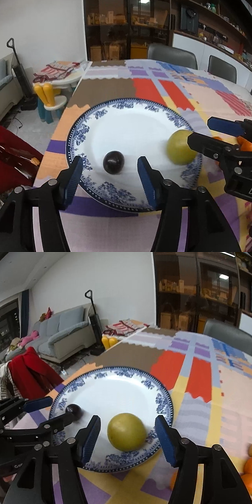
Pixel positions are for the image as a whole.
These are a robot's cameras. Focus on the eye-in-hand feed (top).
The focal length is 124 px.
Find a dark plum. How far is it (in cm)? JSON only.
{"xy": [113, 162], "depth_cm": 14.3}
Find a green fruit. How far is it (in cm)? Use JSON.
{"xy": [179, 147], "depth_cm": 13.8}
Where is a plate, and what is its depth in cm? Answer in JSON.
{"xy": [79, 136], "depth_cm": 19.2}
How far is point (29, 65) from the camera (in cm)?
134.8
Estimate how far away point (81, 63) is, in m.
1.125
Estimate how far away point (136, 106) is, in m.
0.250
